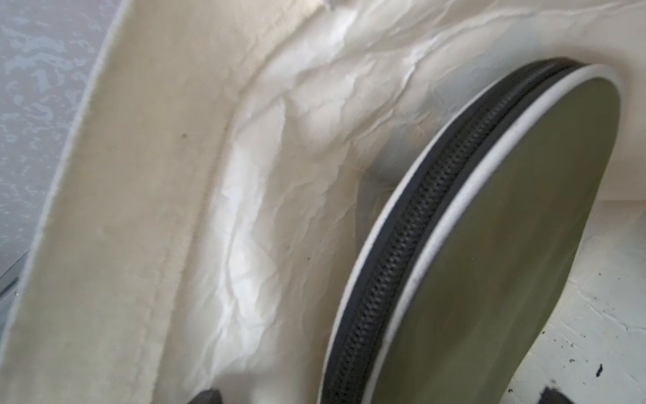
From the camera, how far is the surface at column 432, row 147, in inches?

Roughly 4 in from the viewpoint.

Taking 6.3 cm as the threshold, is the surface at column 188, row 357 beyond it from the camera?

yes

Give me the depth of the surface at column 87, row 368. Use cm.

Approximately 9 cm.

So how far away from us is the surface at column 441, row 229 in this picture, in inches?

Its depth is about 3 in.

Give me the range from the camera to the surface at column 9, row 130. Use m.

Close to 0.42 m.

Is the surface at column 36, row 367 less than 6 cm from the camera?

no

